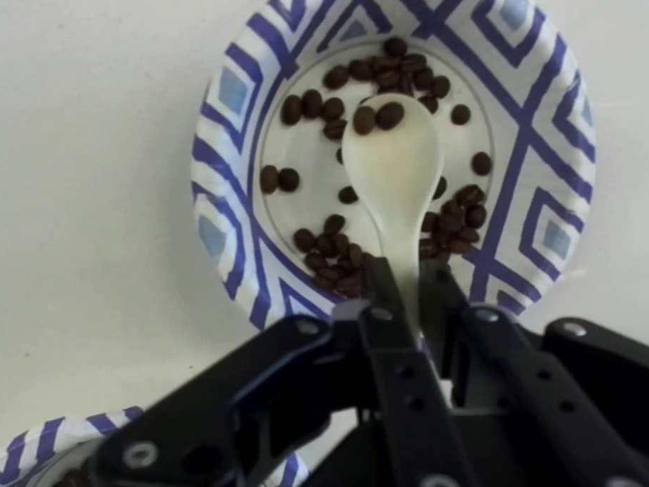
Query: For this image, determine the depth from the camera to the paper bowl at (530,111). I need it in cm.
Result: 21.1 centimeters
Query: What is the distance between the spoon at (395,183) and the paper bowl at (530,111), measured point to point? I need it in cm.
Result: 6.9 centimeters
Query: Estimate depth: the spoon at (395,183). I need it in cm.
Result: 18.8 centimeters
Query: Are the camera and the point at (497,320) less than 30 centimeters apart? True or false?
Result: true
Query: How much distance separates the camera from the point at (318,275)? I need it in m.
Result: 0.218 meters
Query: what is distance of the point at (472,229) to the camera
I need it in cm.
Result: 22.3 centimeters
